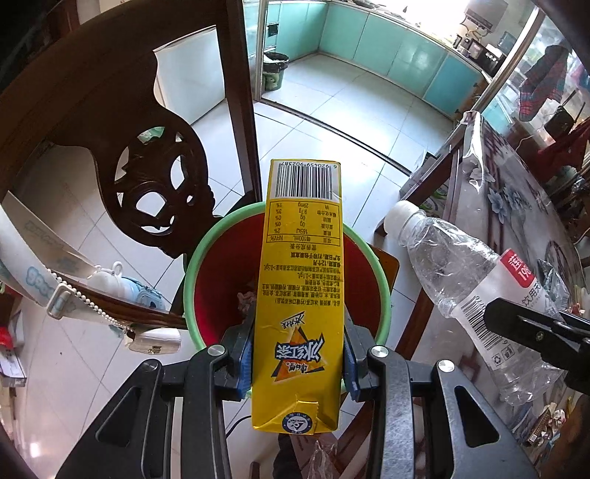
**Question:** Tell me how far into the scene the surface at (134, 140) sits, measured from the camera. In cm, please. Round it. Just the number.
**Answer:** 18

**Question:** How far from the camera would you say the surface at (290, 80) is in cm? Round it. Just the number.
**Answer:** 153

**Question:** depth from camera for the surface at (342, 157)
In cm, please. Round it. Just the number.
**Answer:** 122

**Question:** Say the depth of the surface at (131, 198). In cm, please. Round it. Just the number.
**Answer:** 21

